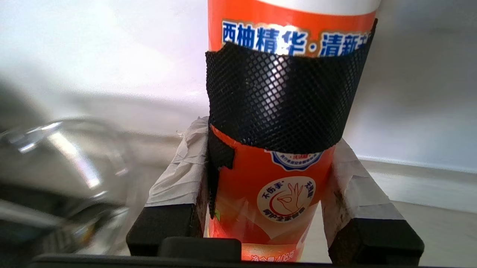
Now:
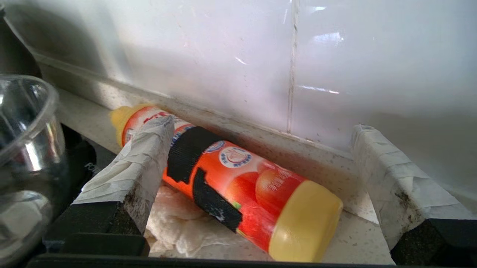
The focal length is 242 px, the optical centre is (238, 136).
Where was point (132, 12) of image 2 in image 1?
[72, 67]
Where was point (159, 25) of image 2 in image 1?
[107, 76]
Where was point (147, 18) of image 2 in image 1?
[91, 71]
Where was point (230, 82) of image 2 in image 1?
[193, 115]
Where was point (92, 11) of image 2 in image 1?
[17, 68]
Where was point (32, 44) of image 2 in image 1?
out of view
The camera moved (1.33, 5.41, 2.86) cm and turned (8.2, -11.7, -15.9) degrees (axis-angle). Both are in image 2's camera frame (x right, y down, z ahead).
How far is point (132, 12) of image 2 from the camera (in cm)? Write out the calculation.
In image 1: (72, 67)
Lens distortion: small
Without the rotation = (72, 67) rotated by (-8.2, 11.7, 15.9) degrees = (157, 77)
Shift in y = 77 − 12 = 65 px
Pixels from centre = 77 − 136 = -59 px
Depth = (focal length × move down − pixels from centre × move ahead) ÷ shift = (242 × 5.41 − (-59) × 2.86) ÷ 65 = (1309.22 − (-168.74)) ÷ 65 = 1477.96 ÷ 65 = 22.7 cm
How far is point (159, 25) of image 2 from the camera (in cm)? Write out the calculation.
In image 1: (107, 76)
Lens distortion: small
Without the rotation = (107, 76) rotated by (-8.2, 11.7, 15.9) degrees = (182, 91)
Shift in y = 91 − 25 = 66 px
Pixels from centre = 91 − 136 = -45 px
Depth = (focal length × move down − pixels from centre × move ahead) ÷ shift = (242 × 5.41 − (-45) × 2.86) ÷ 66 = (1309.22 − (-128.7)) ÷ 66 = 1437.92 ÷ 66 = 21.8 cm
